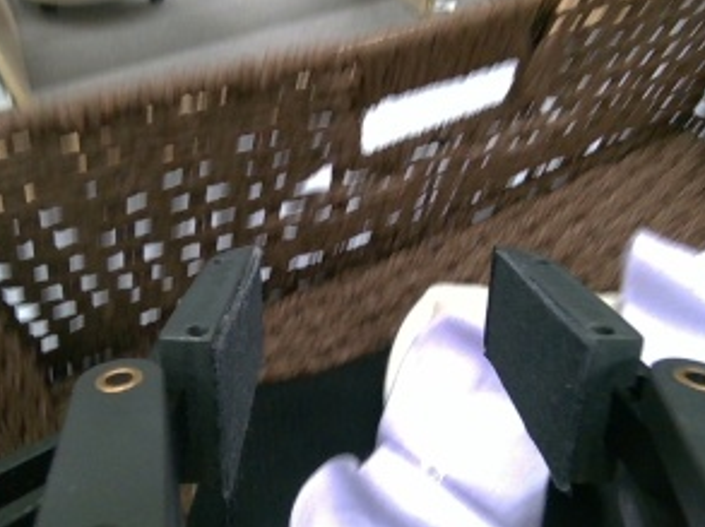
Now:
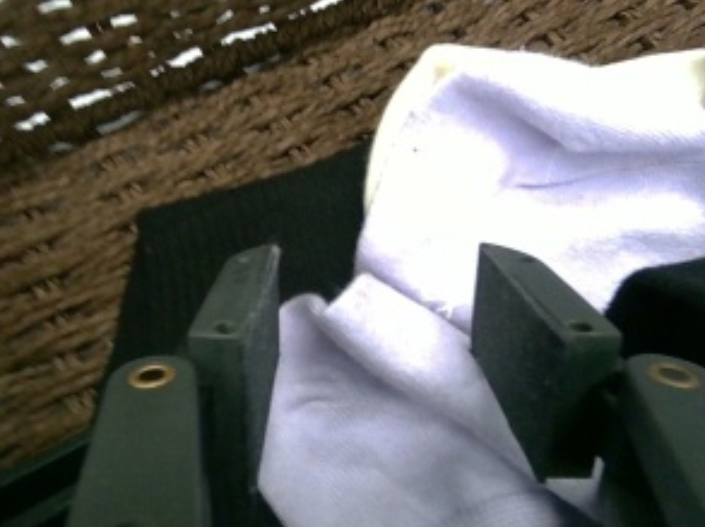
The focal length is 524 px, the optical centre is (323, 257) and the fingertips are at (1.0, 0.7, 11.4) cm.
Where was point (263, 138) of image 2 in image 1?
[311, 338]
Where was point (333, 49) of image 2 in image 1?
[363, 272]
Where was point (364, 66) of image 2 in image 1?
[385, 286]
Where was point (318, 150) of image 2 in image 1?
[350, 350]
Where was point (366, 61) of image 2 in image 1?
[386, 282]
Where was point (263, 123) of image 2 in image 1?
[312, 326]
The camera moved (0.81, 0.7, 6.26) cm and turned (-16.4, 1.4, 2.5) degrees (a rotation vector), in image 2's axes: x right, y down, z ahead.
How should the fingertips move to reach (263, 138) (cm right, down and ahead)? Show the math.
In image 1: (311, 338)
Lens distortion: small
With the camera's turn undone = (311, 338) rotated by (16.4, -1.4, -2.5) degrees = (298, 188)
Parallax in y = 188 - 138 = 50 px
Pixels from centre = 188 - 257 = -69 px
Depth = (focal length * move down - pixels from centre * move ahead) / parallax = (524 * 0.7 - (-69) * 6.26) / 50 = (366.8 - (-431.94)) / 50 = 798.74 / 50 = 16.0 cm
Right of the camera = (x - centre x) * depth / focal length = (263 - 323) * 16.0 / 524 = -1.8 cm
Down from the camera = (y - centre y) * depth / focal length = (138 - 257) * 16.0 / 524 = -3.6 cm
From the fingertips = (right, down, depth) - fingertips = (-1.8, -3.6, 16.0) - (1.0, 0.7, 11.4) = (-2.8, -4.3, 4.6) cm
Between the fingers? no
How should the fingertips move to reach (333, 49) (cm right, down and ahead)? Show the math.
In image 1: (363, 272)
Lens distortion: small
With the camera's turn undone = (363, 272) rotated by (16.4, -1.4, -2.5) degrees = (348, 118)
Parallax in y = 118 - 49 = 69 px
Pixels from centre = 118 - 257 = -139 px
Depth = (focal length * move down - pixels from centre * move ahead) / parallax = (524 * 0.7 - (-139) * 6.26) / 69 = (366.8 - (-870.14)) / 69 = 1236.94 / 69 = 17.9 cm
Right of the camera = (x - centre x) * depth / focal length = (333 - 323) * 17.9 / 524 = 0.3 cm
Down from the camera = (y - centre y) * depth / focal length = (49 - 257) * 17.9 / 524 = -7.1 cm
From the fingertips = (right, down, depth) - fingertips = (0.3, -7.1, 17.9) - (1.0, 0.7, 11.4) = (-0.7, -7.8, 6.5) cm
Between the fingers? no
